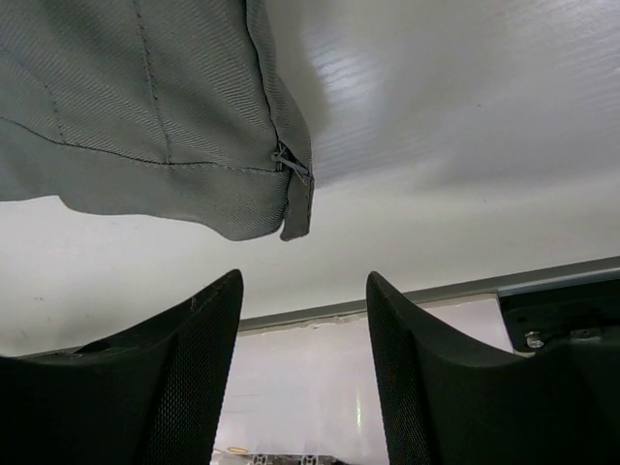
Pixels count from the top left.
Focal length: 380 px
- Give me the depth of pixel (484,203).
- Close to 7.2 inches.
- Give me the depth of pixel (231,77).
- Close to 5.3 inches.
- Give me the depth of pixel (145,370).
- Close to 2.7 inches.
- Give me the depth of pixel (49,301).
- Close to 12.5 inches.
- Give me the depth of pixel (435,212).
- Close to 7.6 inches.
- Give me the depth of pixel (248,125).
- Close to 5.8 inches.
